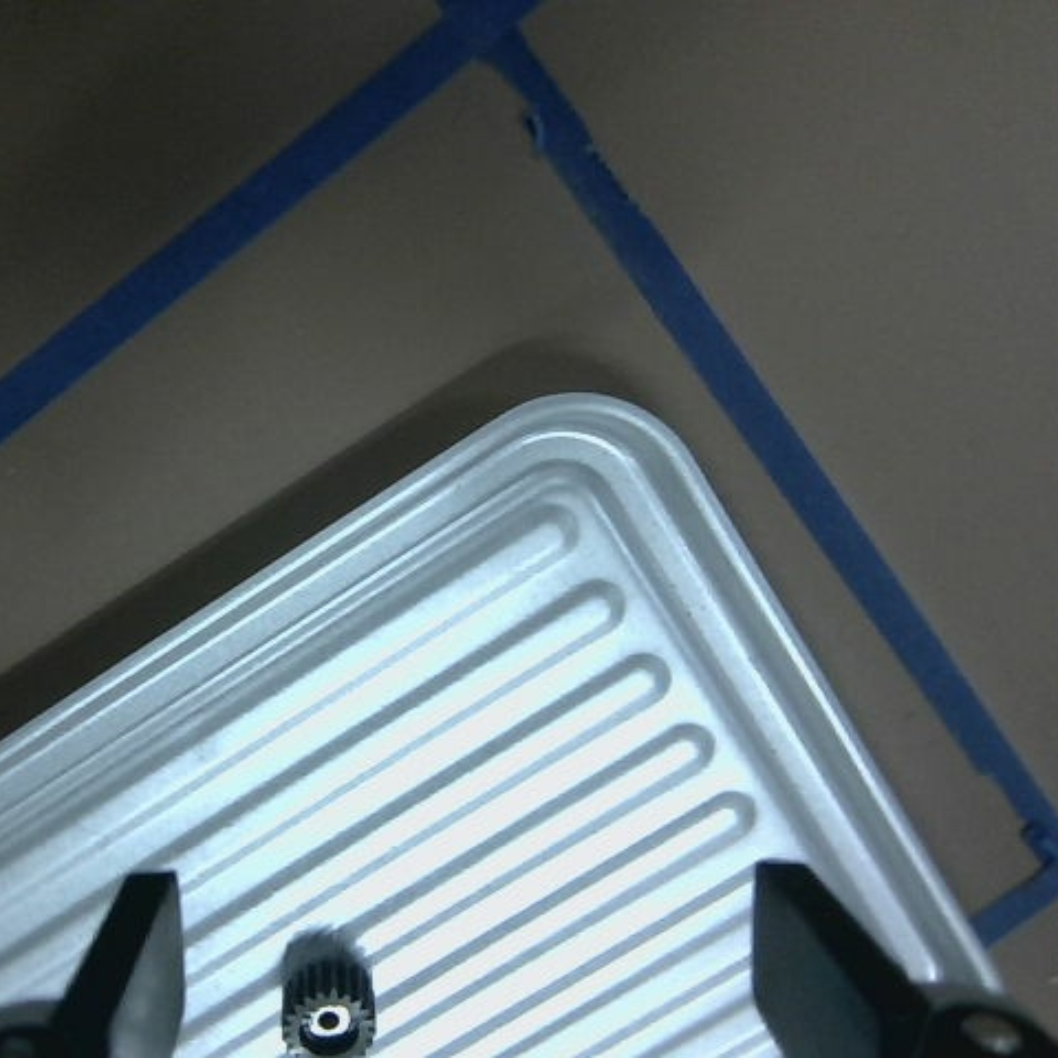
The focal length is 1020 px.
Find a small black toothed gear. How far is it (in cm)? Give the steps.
Position in the image: (329, 1003)
Endpoints: (285, 996), (373, 996)
Size in the image = 373 - 285 = 88 px
Physical size ≈ 2.0 cm
Distance from the camera = focal length × physical size / size in the image = 1020 × 2.0 / 88 = 23.2 cm
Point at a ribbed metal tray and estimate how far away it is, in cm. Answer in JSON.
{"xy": [501, 732], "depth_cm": 22.7}
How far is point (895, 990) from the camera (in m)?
0.11
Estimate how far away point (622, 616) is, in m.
0.22
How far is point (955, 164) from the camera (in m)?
0.21
